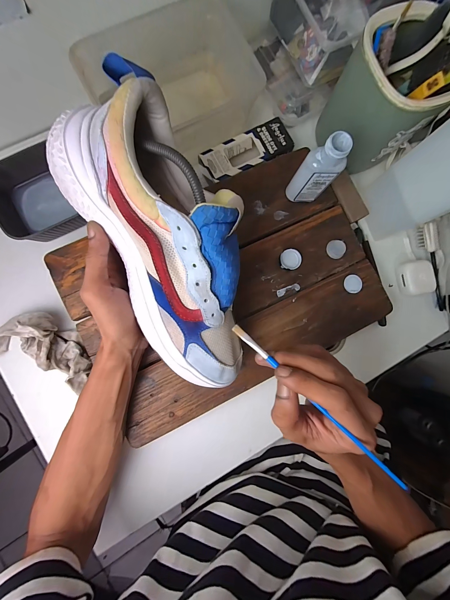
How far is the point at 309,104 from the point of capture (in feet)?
1.405

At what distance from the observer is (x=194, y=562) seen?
0.861 feet

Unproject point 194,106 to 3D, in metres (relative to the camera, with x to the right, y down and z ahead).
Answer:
(-0.048, -0.303, 0.384)

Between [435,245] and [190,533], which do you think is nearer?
[190,533]

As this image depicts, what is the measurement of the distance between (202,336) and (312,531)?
0.262 metres

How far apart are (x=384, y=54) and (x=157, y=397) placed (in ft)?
1.579

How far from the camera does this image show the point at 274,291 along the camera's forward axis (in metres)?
0.351

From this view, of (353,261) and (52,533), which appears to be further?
(353,261)

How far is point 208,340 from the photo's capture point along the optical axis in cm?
24.5

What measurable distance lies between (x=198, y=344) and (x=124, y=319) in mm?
77

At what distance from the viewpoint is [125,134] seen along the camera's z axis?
18.4 centimetres

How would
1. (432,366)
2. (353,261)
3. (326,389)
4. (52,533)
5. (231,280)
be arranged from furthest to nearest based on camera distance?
(432,366)
(353,261)
(52,533)
(231,280)
(326,389)

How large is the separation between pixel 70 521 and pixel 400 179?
1.906 feet

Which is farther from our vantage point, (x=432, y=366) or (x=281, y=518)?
(x=432, y=366)

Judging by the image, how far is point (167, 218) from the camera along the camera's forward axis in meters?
0.193

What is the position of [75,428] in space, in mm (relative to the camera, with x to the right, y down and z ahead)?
(-165, 142, 271)

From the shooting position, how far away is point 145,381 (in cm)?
32.6

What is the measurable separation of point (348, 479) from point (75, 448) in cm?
29.9

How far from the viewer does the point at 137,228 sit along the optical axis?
209 millimetres

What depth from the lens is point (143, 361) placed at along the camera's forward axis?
0.327 m

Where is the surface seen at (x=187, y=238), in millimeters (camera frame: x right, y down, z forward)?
(-30, -48, 192)

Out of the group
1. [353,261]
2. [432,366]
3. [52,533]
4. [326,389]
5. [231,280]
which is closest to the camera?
[326,389]

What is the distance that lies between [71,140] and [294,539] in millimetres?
452
